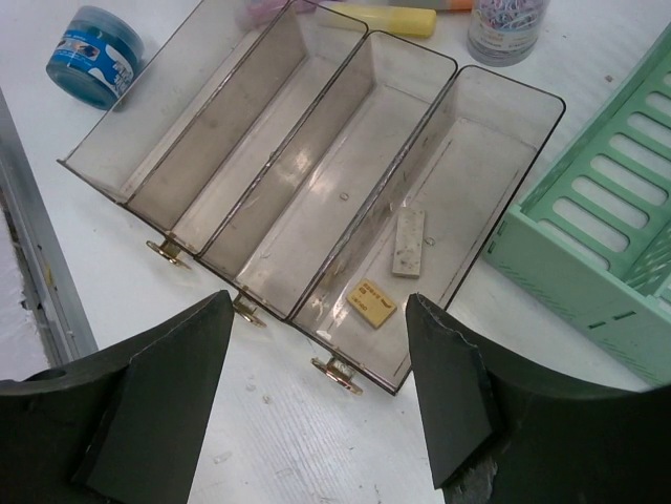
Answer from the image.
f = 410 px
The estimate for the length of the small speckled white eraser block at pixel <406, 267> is 5.4 cm.
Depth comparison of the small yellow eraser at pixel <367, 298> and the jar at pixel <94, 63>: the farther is the jar.
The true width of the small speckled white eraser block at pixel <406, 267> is 2.0 cm.
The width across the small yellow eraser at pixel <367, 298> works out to 3.1 cm.
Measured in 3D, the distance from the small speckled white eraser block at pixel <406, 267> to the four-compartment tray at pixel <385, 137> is 12.3 cm.
